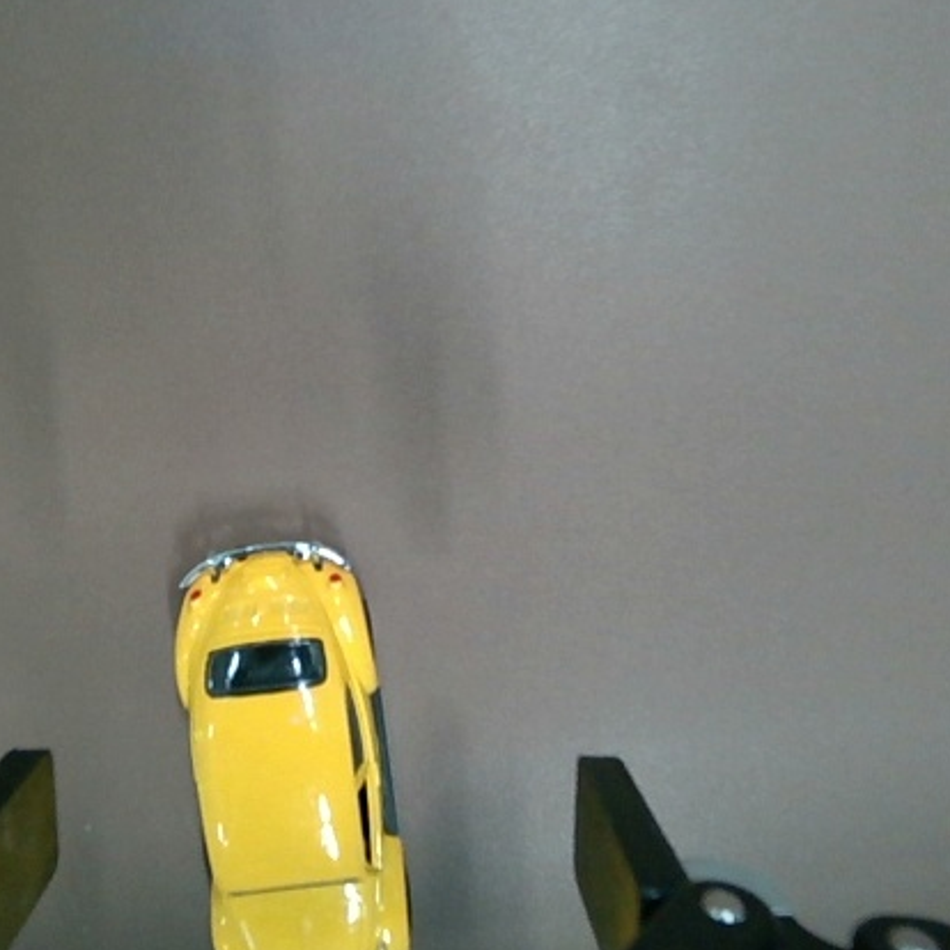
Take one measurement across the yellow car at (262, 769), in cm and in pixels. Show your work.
Actual span: about 4.3 cm
Opposite edges: (195, 779), (385, 752)
Apparent span = sqrt((385 - 195)^2 + (779 - 752)^2) = 192 px
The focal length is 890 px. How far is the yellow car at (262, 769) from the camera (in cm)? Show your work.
Depth = focal length * actual span / apparent span = 890 * 4.3 / 192 = 19.9 cm
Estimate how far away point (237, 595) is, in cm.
20.2
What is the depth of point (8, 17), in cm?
21.1
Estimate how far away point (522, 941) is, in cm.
22.8
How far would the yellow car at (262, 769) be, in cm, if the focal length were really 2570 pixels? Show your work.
Depth = focal length * actual span / apparent span = 2570 * 4.3 / 192 = 57.6 cm
